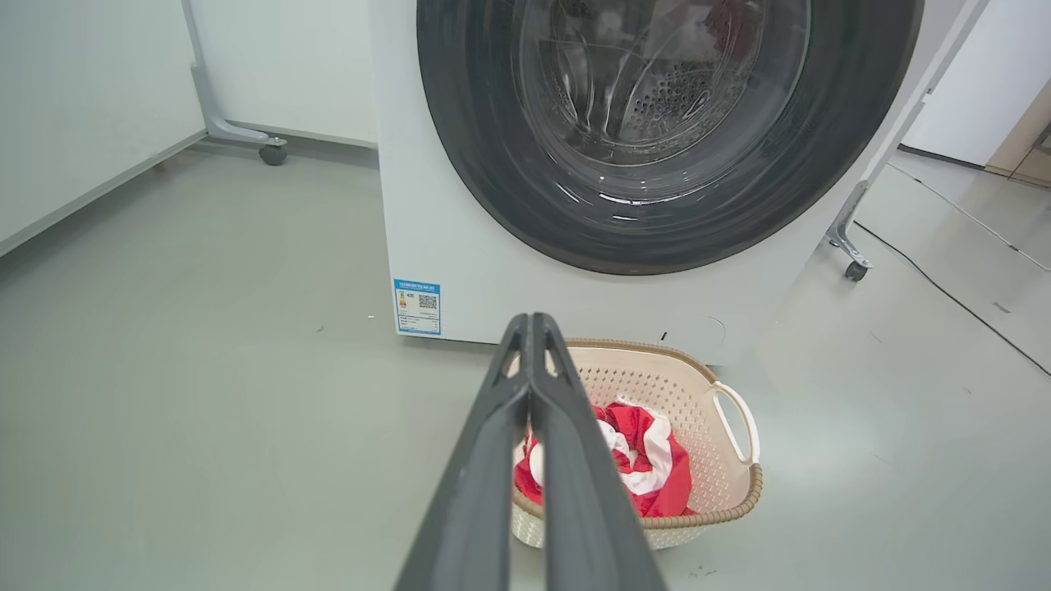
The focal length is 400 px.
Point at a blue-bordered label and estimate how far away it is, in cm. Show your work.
Location: (417, 296)
Edges: (396, 307), (440, 307)
Size in pixels = 440 − 396 = 44 px
Physical size ≈ 7.2 cm
Depth = focal length × physical size / size in pixels = 400 × 7.2 / 44 = 65.5 cm
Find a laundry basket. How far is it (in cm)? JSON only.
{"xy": [647, 374], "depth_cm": 57.1}
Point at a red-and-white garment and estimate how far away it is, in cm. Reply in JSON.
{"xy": [651, 458], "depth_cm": 54.1}
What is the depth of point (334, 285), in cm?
78.8
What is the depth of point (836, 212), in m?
0.53
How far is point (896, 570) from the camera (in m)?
0.53
